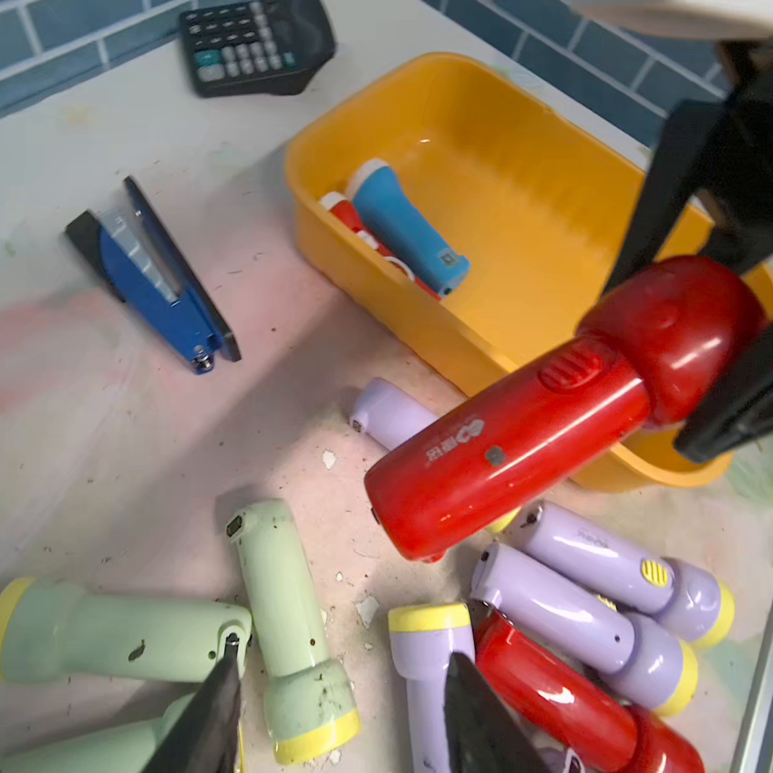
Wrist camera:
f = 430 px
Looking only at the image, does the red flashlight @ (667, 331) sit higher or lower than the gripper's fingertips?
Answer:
higher
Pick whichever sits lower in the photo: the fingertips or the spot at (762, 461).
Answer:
the fingertips
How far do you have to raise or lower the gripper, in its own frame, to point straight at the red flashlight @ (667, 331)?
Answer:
2.1 inches up
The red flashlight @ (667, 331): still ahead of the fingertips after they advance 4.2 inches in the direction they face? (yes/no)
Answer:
no
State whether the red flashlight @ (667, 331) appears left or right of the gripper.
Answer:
right
